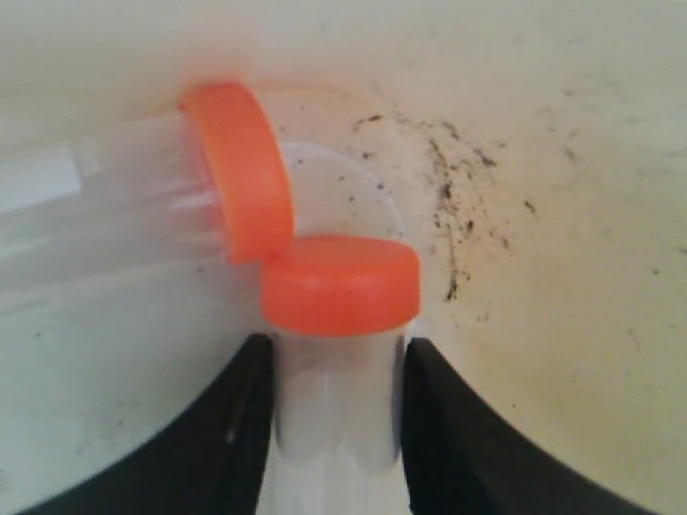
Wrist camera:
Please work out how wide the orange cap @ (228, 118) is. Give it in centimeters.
My estimate is 1.3 cm.

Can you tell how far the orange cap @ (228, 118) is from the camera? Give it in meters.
It's 0.095 m away.

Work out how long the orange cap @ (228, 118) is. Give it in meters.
close to 0.033 m

